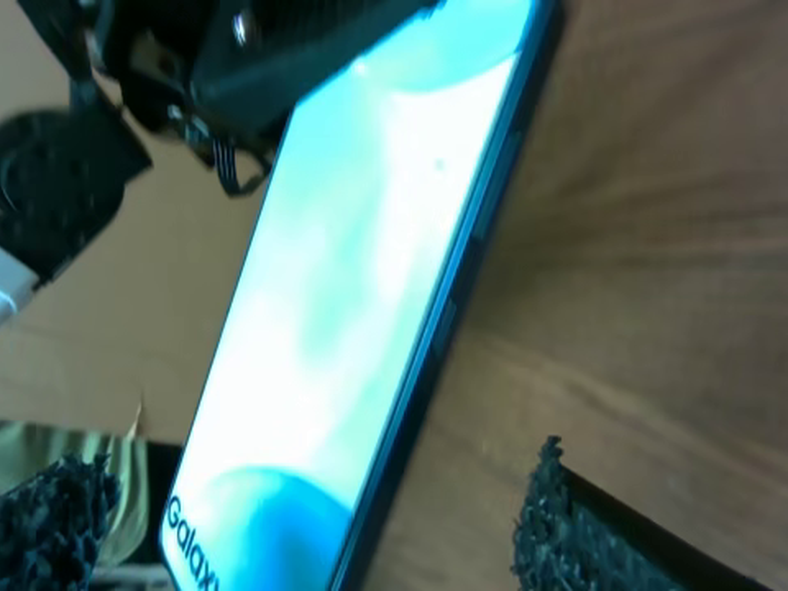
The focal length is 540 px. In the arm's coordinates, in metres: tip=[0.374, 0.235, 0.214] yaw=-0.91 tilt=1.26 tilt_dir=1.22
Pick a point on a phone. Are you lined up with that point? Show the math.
Phone: at (358, 296)
Going straight down, the gripper lands at: (336, 490)
Error right in the picture ≈ 0.011 m
Error up in the picture ≈ 0.034 m
Picture right, in the arm's axes = (cos(yaw), sin(yaw)) = (cos(-0.91), sin(-0.91)) = (0.614, -0.790)
Picture up, in the arm's axes = (-sin(yaw), cos(yaw)) = (0.790, 0.614)
Move = error right × picture right + error up × picture up = 0.011 × (0.614, -0.790) + 0.034 × (0.790, 0.614) = (0.034, 0.012) m
New position = tip + move = (0.374, 0.235) + (0.034, 0.012) = (0.408, 0.247) m
Distance to move = √(0.034² + 0.012²) = 0.036 m
Lined up (within 0.02 m)? 0.036 ≥ 0.02, so no
